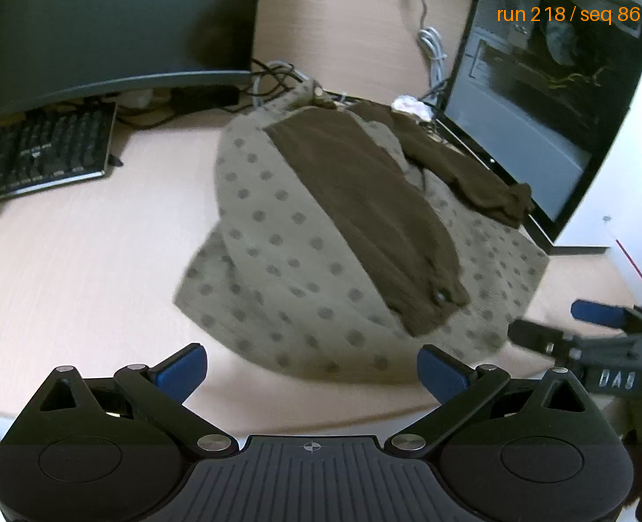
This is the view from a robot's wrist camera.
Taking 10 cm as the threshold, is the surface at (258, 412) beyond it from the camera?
yes
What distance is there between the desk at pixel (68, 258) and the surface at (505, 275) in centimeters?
42.5 cm
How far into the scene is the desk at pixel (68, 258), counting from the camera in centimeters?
23.5 cm
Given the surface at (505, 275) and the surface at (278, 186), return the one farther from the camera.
the surface at (505, 275)
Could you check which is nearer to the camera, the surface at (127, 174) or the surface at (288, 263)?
the surface at (288, 263)
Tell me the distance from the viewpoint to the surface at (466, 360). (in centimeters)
22.6 cm
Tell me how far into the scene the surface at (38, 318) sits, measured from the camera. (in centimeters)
19.2 cm
